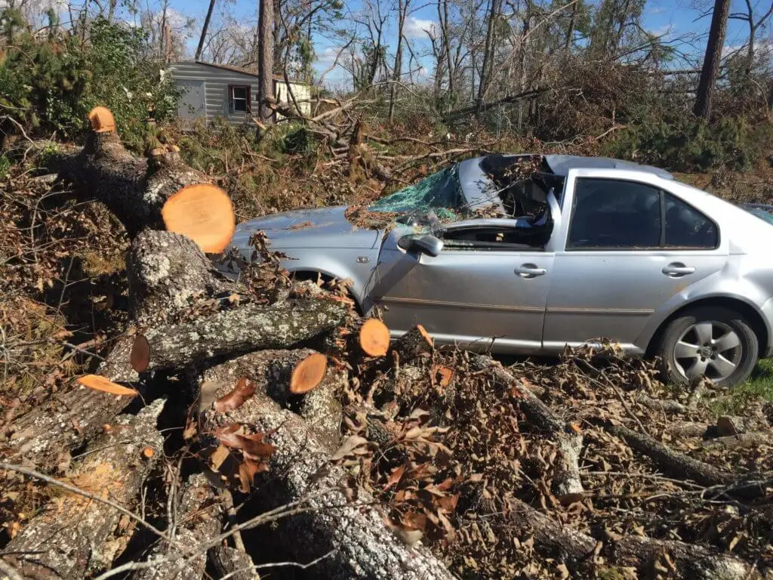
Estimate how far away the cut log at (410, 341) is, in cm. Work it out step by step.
Endpoints: (399, 359), (431, 338)
Physical size ≈ 26.0 cm
Size in pixels = √((431 − 399)² + (359 − 338)²) = 38 px
Focal length ≈ 580 px
Depth = focal length × physical size ÷ size in pixels = 580 × 26.0 ÷ 38 = 396.8 cm
